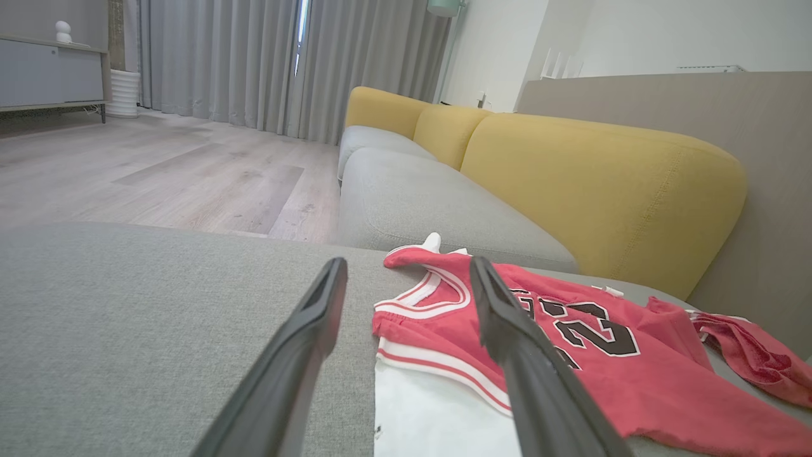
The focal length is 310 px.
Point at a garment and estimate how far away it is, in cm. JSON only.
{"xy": [630, 346], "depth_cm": 32.0}
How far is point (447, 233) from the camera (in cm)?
69.3
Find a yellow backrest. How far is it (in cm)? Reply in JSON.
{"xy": [632, 191], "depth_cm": 71.8}
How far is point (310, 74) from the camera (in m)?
3.126
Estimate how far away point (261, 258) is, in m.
0.352
